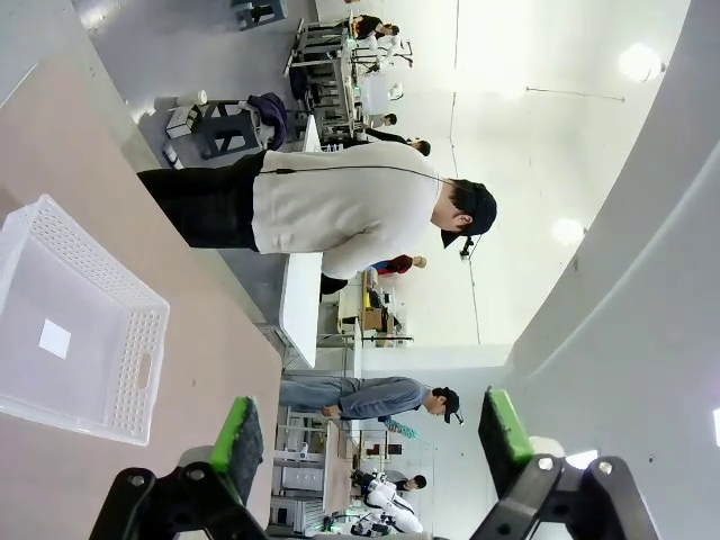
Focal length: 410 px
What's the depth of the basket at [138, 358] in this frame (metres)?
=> ~0.51 metres
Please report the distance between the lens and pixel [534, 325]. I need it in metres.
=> ~3.77 metres
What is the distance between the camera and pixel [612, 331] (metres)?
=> ~2.37 metres
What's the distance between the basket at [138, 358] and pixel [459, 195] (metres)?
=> ~1.04 metres
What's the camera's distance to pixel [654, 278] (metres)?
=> ~1.91 metres
